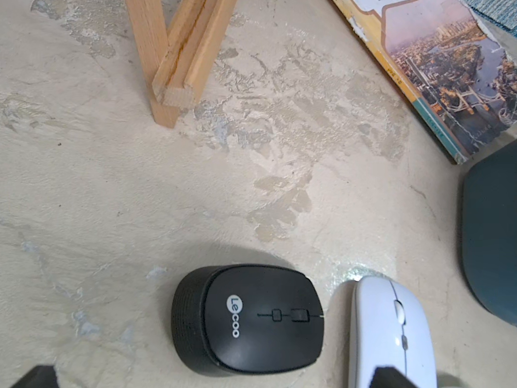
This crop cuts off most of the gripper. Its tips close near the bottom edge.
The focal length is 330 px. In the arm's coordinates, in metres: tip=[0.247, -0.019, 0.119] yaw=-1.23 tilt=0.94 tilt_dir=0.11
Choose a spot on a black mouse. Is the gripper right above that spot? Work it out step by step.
Black mouse: pixel (250, 320)
Spot straight below the gripper: (162, 371)
Gap right in the image ≈ 0.041 m
Gap up in the image ≈ 0.024 m
Image right, in the arm's axes = (cos(yaw), sin(yaw)) = (cos(-1.23), sin(-1.23)) = (0.334, -0.942)
Image up, in the arm's axes = (-sin(yaw), cos(yaw)) = (0.942, 0.334)
Move = gap right × image right + gap up × image up = 0.041 × (0.334, -0.942) + 0.024 × (0.942, 0.334) = (0.036, -0.031) m
Goal = tip + move = (0.247, -0.019) + (0.036, -0.031) = (0.283, -0.050) m
Distance to move = √(0.036² + (-0.031)²) = 0.048 m
Lined up (within 0.02 m)? 0.048 ≥ 0.02, so no
